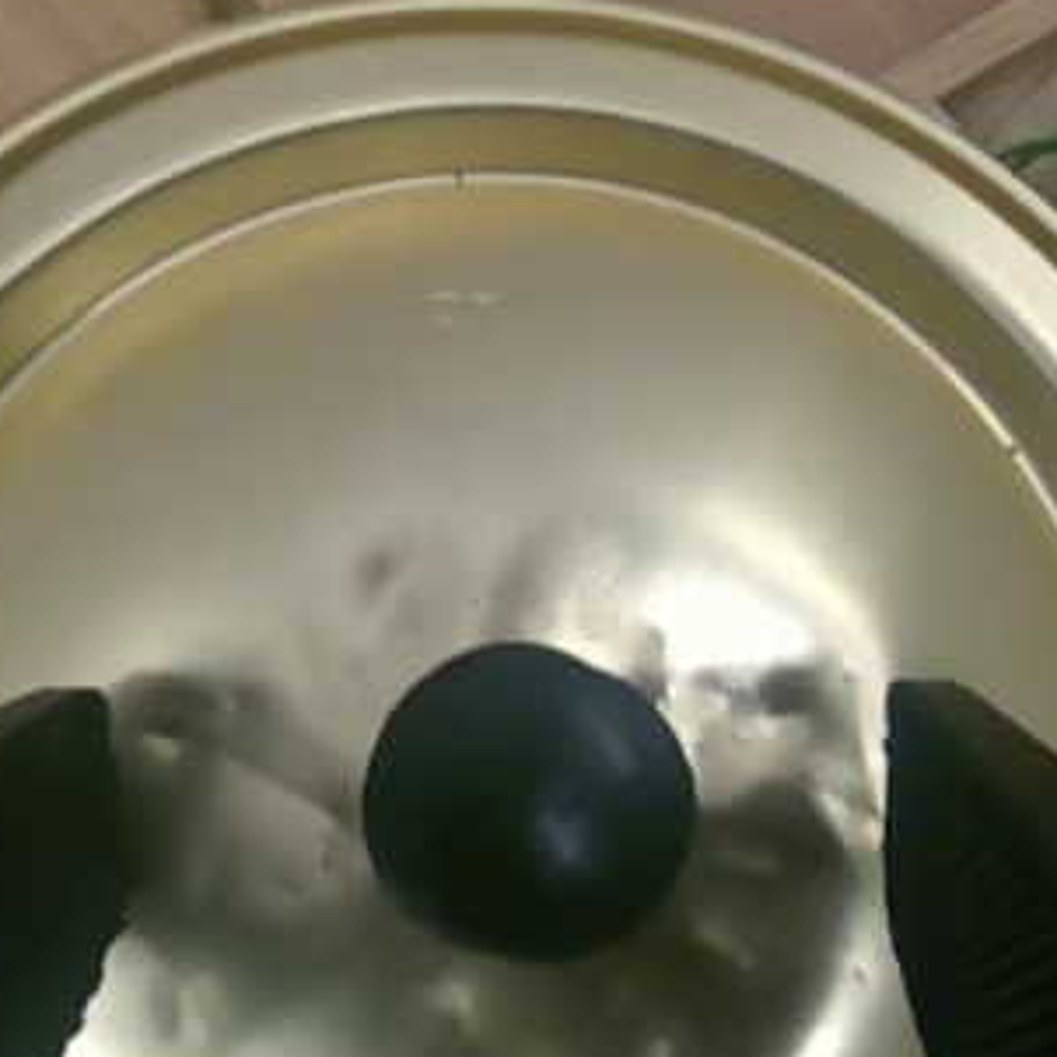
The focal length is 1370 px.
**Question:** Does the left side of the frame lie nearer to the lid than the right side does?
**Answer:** yes

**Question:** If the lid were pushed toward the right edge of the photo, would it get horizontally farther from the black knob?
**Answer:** no

